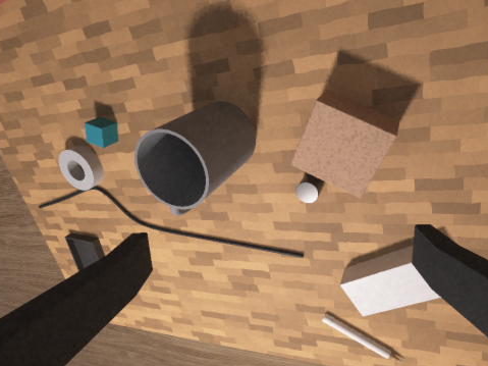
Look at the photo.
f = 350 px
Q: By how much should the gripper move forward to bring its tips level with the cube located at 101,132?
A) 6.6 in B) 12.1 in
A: B
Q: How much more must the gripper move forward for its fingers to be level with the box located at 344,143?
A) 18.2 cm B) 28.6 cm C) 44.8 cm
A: A
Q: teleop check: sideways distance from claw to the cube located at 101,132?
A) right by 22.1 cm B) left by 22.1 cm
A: B
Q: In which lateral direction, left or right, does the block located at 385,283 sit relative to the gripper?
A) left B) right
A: B
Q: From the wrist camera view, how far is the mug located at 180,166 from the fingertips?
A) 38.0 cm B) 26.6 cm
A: B
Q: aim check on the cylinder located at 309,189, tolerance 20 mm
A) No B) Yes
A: A
